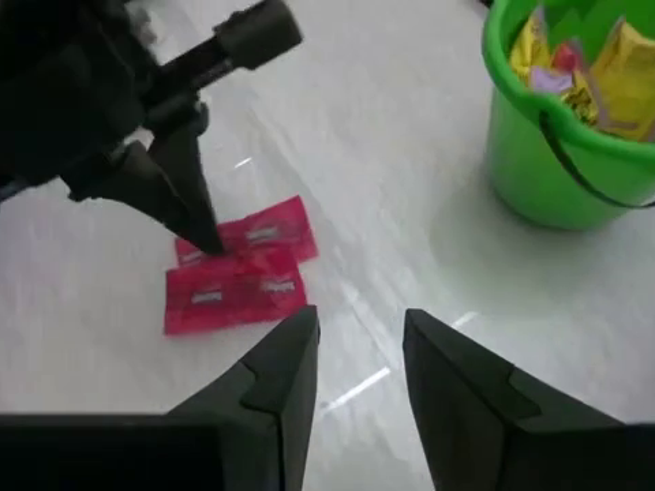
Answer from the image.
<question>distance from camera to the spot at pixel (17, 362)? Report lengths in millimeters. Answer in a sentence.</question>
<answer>The spot at pixel (17, 362) lies at roughly 330 millimeters from the camera.</answer>
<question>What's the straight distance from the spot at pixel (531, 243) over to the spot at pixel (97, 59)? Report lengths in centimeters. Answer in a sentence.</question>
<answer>The Euclidean distance from the spot at pixel (531, 243) to the spot at pixel (97, 59) measures 30.9 centimeters.</answer>
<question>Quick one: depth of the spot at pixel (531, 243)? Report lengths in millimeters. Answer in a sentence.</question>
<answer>Measured from the camera, the spot at pixel (531, 243) is 340 millimeters away.</answer>
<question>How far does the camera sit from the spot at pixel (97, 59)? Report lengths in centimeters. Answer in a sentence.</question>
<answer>The spot at pixel (97, 59) appears at a camera distance of 14.7 centimeters.</answer>
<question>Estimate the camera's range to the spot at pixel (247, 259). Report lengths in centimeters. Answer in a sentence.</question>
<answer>Measured from the camera, the spot at pixel (247, 259) is 34.8 centimeters away.</answer>
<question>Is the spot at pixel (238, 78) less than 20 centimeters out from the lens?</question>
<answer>No.</answer>
